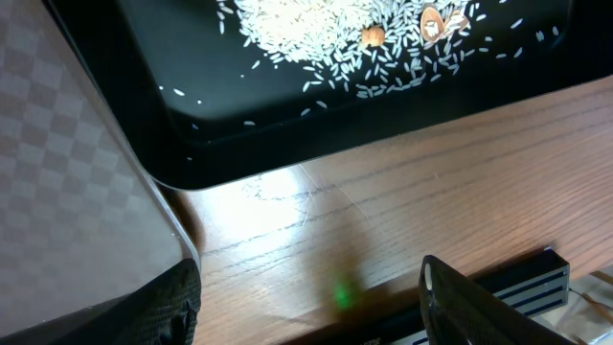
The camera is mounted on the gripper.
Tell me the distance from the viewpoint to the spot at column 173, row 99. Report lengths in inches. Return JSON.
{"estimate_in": 7.0}

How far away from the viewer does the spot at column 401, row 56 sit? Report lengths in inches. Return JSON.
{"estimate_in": 7.3}

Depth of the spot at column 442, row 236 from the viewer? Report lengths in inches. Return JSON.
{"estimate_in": 10.4}

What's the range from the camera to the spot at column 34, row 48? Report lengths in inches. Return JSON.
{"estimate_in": 6.2}

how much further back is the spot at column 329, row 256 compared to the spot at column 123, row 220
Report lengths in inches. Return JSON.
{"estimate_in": 1.8}

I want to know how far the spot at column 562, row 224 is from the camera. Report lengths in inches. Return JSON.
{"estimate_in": 11.0}

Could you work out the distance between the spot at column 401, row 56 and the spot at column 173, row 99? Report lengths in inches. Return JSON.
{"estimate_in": 5.4}

